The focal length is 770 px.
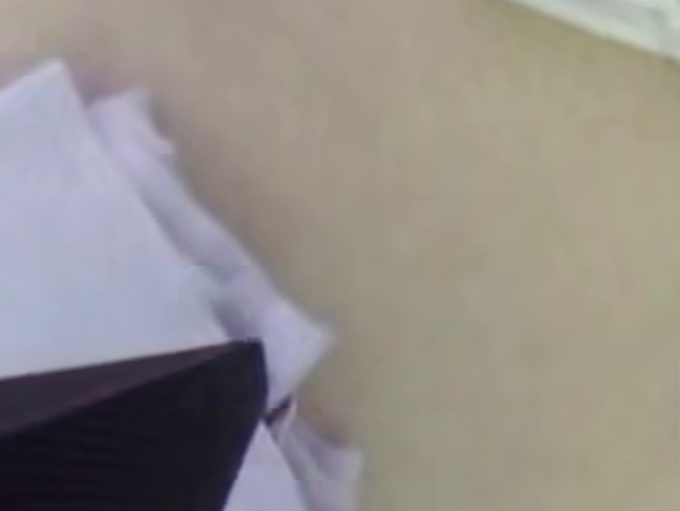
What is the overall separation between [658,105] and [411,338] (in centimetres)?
19.2

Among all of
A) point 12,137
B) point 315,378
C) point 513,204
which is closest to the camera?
point 12,137

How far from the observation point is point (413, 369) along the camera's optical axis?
299 millimetres

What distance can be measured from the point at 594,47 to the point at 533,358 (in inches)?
6.19

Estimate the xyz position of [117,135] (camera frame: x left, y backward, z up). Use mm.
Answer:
(77, -252, 39)

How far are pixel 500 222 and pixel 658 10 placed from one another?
0.135 meters

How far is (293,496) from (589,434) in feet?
0.486

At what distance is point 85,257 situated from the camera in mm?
247

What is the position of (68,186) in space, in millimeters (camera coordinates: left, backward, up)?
(92, -248, 21)

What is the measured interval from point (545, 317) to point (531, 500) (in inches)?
3.22

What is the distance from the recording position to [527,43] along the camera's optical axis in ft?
1.113

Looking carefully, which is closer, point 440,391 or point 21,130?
point 21,130

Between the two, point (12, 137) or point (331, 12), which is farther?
point (331, 12)

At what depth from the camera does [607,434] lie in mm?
339

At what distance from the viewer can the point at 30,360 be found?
9.29 inches

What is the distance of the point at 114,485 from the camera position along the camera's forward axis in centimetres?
7.6

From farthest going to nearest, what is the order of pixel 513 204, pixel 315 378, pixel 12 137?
pixel 513 204 → pixel 315 378 → pixel 12 137

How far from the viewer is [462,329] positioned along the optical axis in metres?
0.311

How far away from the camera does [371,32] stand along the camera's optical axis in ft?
0.997

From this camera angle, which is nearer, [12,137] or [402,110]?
[12,137]

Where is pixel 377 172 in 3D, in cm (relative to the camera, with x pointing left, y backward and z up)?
(-1.5, -30.0, 3.2)

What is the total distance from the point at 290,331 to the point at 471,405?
3.76 inches

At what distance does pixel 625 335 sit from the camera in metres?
0.349
